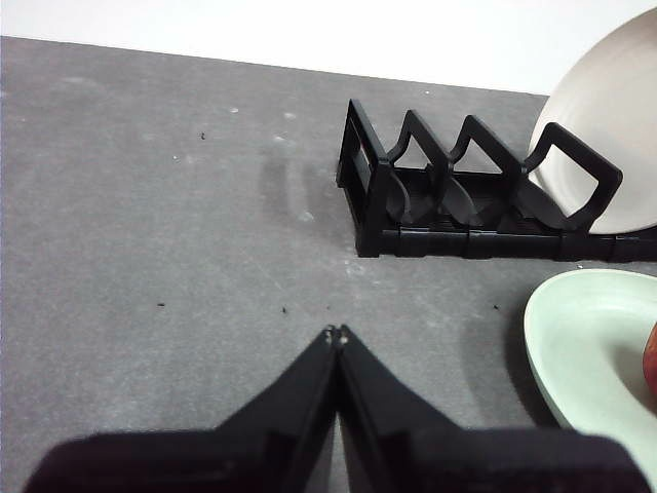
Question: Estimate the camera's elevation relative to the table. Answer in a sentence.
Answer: The lens's height over the table is 8.2 inches.

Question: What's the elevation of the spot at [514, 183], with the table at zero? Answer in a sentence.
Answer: Relative to the table, the height of the spot at [514, 183] is 2.4 inches.

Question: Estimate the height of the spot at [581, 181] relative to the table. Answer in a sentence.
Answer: Measured up from the table, the spot at [581, 181] is at 1.6 inches.

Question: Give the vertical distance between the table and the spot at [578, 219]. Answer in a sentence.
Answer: The spot at [578, 219] is 1.3 inches above the table.

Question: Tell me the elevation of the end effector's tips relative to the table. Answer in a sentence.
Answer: The fingertips are 4.2 inches off the table.

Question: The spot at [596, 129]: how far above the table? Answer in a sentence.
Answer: Relative to the table, the height of the spot at [596, 129] is 3.0 inches.

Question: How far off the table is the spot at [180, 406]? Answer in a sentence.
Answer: The spot at [180, 406] is 0.0 inches above the table.

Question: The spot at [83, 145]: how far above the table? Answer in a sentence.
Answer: The spot at [83, 145] is 0.0 inches above the table.

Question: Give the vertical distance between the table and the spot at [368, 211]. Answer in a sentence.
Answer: The spot at [368, 211] is 1.4 inches above the table.

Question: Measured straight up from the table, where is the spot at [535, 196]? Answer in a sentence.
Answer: The spot at [535, 196] is 0.8 inches above the table.

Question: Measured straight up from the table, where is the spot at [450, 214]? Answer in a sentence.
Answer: Relative to the table, the height of the spot at [450, 214] is 0.7 inches.

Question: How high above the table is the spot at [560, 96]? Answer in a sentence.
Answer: Relative to the table, the height of the spot at [560, 96] is 3.5 inches.

